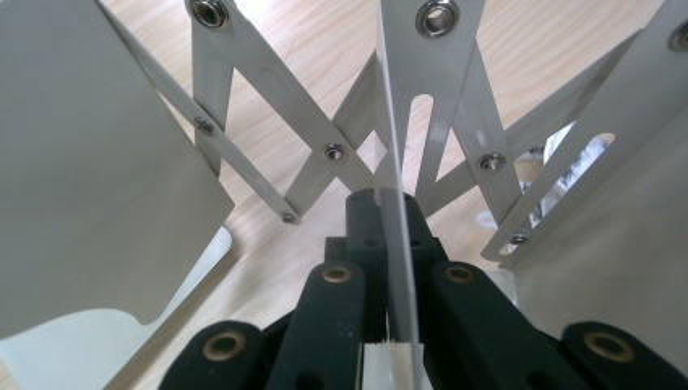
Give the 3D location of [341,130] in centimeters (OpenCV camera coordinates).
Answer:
(-0.1, -2.4, 13.1)

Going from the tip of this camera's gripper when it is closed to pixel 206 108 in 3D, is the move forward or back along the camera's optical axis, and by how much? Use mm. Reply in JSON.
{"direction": "forward", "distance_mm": 23}

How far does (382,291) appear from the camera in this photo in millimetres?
81

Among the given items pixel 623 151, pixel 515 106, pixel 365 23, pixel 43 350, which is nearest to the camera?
pixel 623 151

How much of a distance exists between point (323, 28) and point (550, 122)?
23.6cm

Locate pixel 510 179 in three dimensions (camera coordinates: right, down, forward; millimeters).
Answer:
(66, -6, 140)

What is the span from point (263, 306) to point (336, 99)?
0.16 m

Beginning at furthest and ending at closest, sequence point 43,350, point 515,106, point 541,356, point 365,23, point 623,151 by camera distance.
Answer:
1. point 365,23
2. point 515,106
3. point 43,350
4. point 623,151
5. point 541,356

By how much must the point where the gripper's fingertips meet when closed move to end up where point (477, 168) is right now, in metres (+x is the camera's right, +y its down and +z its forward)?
(0.043, -0.018, 0.026)

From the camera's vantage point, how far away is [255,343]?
0.185 feet

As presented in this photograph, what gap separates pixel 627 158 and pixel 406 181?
0.14 metres

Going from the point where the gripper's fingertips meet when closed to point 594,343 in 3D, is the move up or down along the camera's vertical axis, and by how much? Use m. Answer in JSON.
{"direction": "down", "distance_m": 0.017}

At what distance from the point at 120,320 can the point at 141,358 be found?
0.03m

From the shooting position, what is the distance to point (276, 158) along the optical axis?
10.22 inches

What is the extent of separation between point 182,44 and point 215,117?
0.20 meters

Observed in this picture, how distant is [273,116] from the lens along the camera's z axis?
0.27 m

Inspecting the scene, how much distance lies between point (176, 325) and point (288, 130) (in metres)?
0.15

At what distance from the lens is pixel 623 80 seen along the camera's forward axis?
89 millimetres

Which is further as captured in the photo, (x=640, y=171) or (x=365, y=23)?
(x=365, y=23)

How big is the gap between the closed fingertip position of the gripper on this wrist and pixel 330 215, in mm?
132

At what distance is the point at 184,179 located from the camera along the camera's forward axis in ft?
0.55

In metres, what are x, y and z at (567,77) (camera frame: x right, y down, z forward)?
(0.176, -0.093, 0.276)

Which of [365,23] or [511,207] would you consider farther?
[365,23]

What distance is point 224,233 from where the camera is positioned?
241 mm

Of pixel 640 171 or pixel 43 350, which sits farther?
pixel 43 350

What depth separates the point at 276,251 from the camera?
0.24 meters

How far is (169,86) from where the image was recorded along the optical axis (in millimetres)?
115
